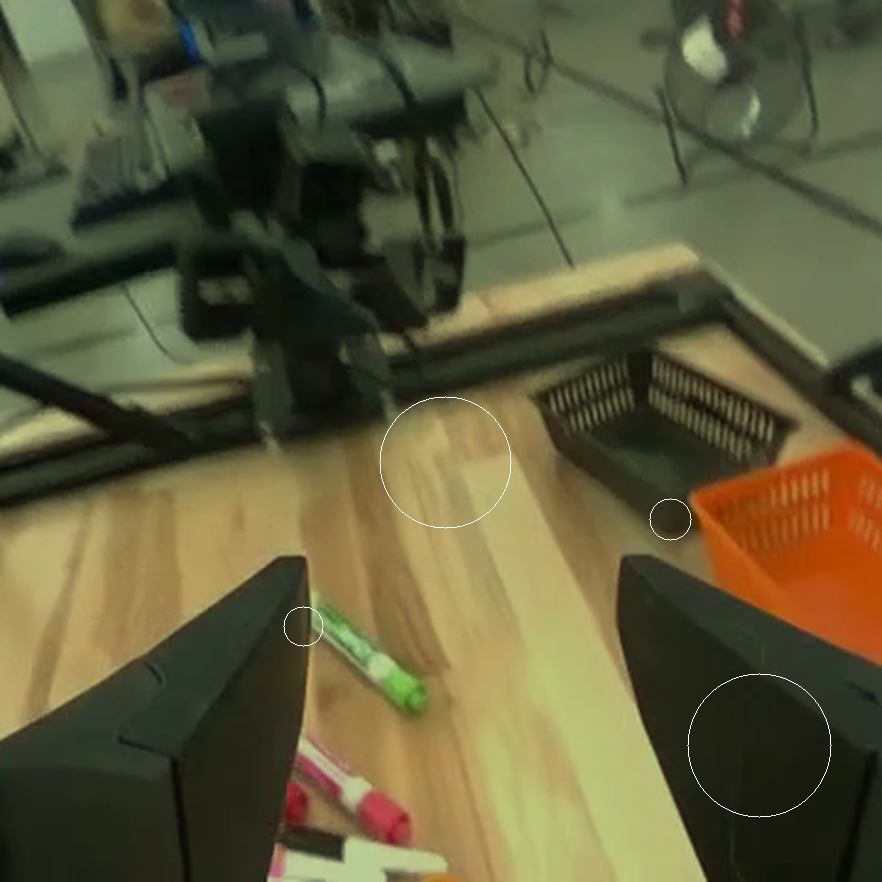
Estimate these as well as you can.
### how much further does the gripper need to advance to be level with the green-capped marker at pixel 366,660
Roughly 303 millimeters.

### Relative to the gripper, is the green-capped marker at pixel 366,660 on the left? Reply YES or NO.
YES.

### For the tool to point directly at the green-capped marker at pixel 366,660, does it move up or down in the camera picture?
Down.

